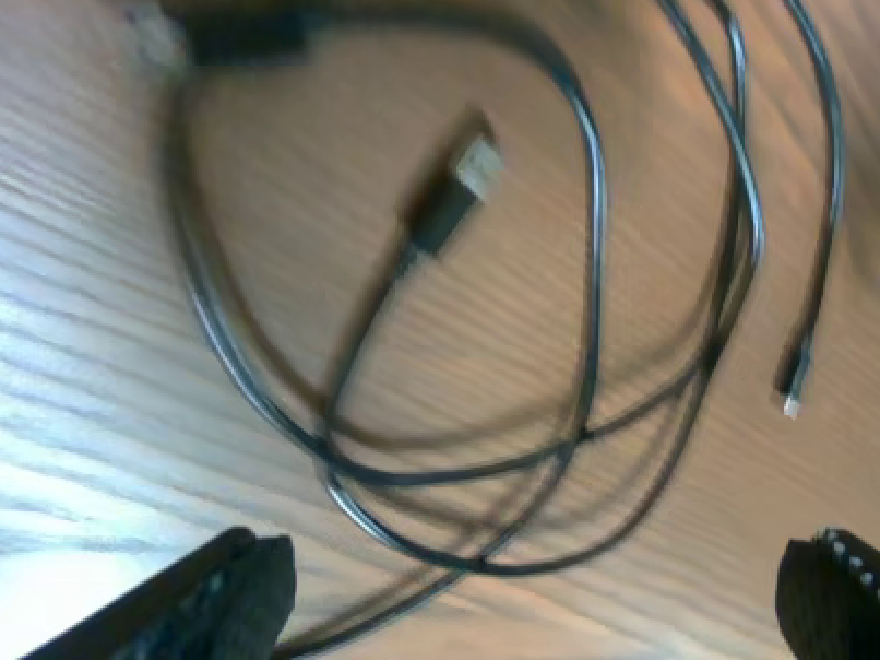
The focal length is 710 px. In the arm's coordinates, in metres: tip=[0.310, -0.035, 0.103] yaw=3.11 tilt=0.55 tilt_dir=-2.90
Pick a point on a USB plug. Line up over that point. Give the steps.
USB plug: at (459, 173)
Where the gripper would land: (316, 329)
Offset right in the image ≈ 0.042 m
Offset up in the image ≈ 0.038 m
Image right, in the arm's axes = (cos(yaw), sin(yaw)) = (cos(3.11), sin(3.11)) = (-1.000, 0.032)
Image up, in the arm's axes = (-sin(yaw), cos(yaw)) = (-0.032, -1.000)
Move = offset right * image right + offset up * image up = 0.042 * (-1.000, 0.032) + 0.038 * (-0.032, -1.000) = (-0.043, -0.037) m
Goal = tip + move = (0.310, -0.035) + (-0.043, -0.037) = (0.267, -0.072) m
Length of the move = sqrt((-0.043)^2 + (-0.037)^2) = 0.057 m
Lined up to begin with (within 0.02 m)? 0.057 >= 0.02, so no
